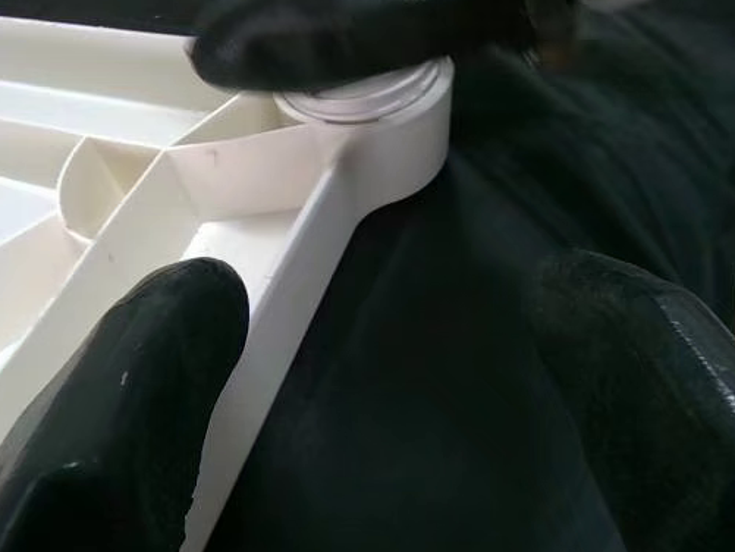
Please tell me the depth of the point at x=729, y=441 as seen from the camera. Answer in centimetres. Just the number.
6.0
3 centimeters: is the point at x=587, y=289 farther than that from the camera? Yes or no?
yes
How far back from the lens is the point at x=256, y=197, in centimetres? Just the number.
18.6
